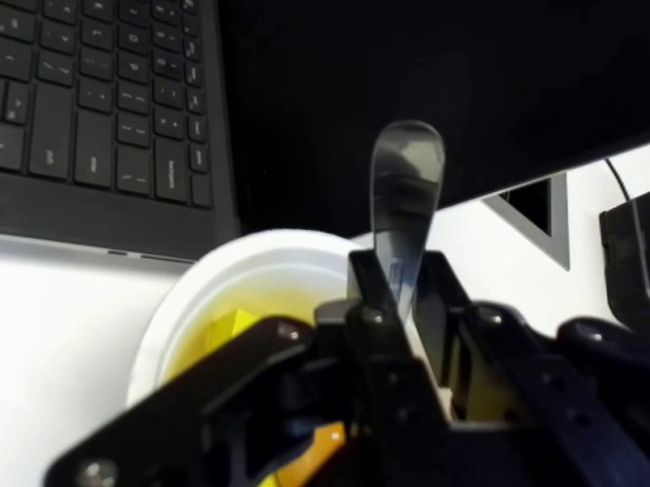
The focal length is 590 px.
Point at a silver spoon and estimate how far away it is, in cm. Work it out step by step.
Pixel: (409, 145)
Edge pixels: (372, 216), (430, 223)
Apparent size = sqrt((430 - 372)^2 + (223 - 216)^2) = 58 px
Real size ≈ 1.6 cm
Depth = focal length * real size / apparent size = 590 * 1.6 / 58 = 16.3 cm
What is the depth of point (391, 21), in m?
0.293
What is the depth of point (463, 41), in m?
0.269
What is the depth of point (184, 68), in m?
0.321
